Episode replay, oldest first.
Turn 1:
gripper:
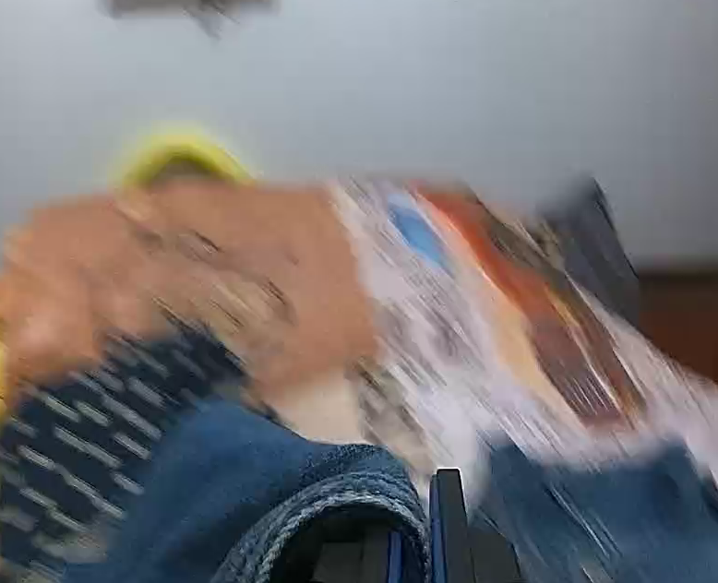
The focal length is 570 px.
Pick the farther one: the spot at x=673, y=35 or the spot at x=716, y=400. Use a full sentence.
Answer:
Of the pair the spot at x=673, y=35 and the spot at x=716, y=400, the one farther out is the spot at x=673, y=35.
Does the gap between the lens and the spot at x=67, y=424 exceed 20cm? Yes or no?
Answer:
yes
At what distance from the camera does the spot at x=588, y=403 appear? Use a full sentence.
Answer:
Along the camera's viewing axis, the spot at x=588, y=403 is 52cm out.
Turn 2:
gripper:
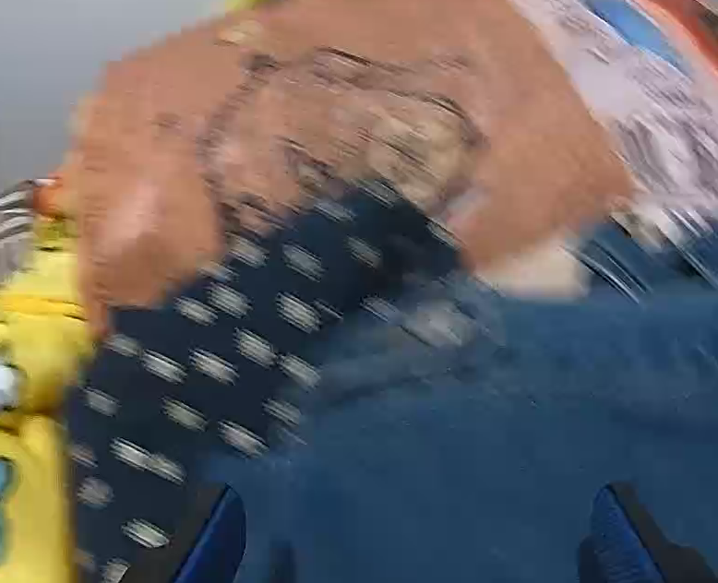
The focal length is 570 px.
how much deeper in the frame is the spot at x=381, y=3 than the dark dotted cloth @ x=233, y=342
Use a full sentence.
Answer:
The depth gap between the dark dotted cloth @ x=233, y=342 and the farther spot at x=381, y=3 is 30cm.
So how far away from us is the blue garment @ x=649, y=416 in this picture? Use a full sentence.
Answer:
The estimated depth of the blue garment @ x=649, y=416 from the camera is 15cm.
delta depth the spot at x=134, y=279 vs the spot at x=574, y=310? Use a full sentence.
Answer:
From the viewpoint, the spot at x=134, y=279 is farther than the spot at x=574, y=310 by approximately 19cm.
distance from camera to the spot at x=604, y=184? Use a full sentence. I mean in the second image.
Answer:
In camera coordinates, the spot at x=604, y=184 has a depth of 34cm.
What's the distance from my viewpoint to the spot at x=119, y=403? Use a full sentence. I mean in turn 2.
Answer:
In camera coordinates, the spot at x=119, y=403 has a depth of 22cm.
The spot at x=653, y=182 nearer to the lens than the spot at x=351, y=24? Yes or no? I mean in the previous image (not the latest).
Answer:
no
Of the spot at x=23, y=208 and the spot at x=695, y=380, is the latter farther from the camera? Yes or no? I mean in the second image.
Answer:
no
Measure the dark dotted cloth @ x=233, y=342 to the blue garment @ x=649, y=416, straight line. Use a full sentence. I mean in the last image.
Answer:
The segment joining the dark dotted cloth @ x=233, y=342 and the blue garment @ x=649, y=416 has a length of 16cm.
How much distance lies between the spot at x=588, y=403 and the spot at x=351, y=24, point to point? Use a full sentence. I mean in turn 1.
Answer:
In the real scene, the spot at x=588, y=403 and the spot at x=351, y=24 are separated by 115cm, point to point.
